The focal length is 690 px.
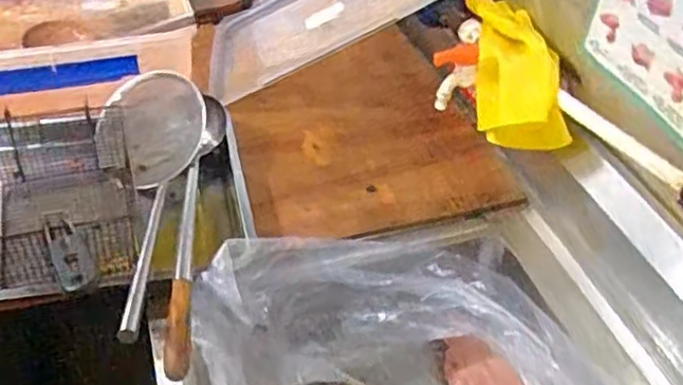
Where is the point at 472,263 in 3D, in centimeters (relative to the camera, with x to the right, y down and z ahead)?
(17.4, 9.5, 91.4)

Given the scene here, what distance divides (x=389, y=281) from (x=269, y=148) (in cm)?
27.6

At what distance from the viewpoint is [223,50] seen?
1.198m

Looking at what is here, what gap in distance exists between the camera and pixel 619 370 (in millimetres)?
805

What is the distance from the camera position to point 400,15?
3.164ft

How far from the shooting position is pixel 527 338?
810mm

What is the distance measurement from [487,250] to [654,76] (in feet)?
1.007

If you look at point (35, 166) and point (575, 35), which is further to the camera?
point (35, 166)

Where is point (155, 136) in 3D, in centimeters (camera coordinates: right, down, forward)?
(-26.4, -7.9, 97.6)

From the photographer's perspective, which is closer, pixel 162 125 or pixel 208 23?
pixel 162 125

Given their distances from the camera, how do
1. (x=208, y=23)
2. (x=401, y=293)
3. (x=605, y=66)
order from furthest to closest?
(x=208, y=23) > (x=401, y=293) > (x=605, y=66)

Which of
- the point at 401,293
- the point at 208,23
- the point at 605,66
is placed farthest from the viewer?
the point at 208,23

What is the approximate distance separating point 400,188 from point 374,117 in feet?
0.489

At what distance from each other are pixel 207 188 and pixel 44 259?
247 mm

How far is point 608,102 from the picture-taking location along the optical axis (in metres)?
0.826

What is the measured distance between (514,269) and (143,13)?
778 mm

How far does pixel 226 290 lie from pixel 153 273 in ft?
0.283

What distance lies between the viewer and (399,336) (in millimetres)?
969

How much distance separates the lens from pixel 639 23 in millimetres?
733

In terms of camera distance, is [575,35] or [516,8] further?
[516,8]

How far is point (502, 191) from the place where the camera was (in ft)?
3.082

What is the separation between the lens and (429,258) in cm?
91.0

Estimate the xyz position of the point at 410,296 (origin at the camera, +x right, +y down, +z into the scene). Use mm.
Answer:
(92, 139, 915)
